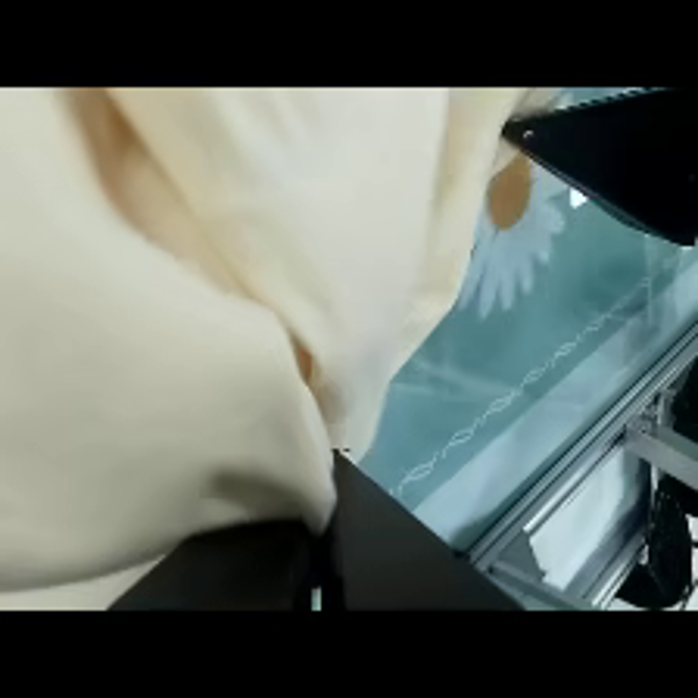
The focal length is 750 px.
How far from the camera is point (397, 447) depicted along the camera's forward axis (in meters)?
0.354

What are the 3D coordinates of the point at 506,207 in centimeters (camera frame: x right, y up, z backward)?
(9.0, 7.7, -37.4)

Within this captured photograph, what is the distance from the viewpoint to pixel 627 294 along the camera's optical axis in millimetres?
501

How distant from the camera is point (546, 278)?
41.9 centimetres

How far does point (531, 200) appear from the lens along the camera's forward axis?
1.274ft

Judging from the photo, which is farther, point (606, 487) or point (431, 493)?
point (606, 487)

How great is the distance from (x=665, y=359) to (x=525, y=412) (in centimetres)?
19.6

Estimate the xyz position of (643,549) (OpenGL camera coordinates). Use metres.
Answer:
(0.266, -0.158, -0.626)

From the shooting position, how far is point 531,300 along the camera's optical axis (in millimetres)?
413

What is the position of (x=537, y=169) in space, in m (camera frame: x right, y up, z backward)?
(0.110, 0.099, -0.387)

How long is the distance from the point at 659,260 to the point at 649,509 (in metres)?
0.215

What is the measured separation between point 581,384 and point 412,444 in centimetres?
17.4

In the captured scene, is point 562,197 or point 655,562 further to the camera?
point 655,562

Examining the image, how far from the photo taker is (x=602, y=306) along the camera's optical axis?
0.478 meters

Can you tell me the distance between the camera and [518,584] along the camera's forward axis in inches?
17.71

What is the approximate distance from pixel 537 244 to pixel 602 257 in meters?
0.081

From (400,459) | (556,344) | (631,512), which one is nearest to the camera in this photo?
(400,459)

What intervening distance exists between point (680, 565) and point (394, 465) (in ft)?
1.301

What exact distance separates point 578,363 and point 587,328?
0.022 m

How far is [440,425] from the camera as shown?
14.84 inches

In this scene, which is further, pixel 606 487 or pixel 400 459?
pixel 606 487

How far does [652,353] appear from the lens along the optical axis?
1.826 feet

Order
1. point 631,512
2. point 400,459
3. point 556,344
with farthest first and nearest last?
point 631,512, point 556,344, point 400,459
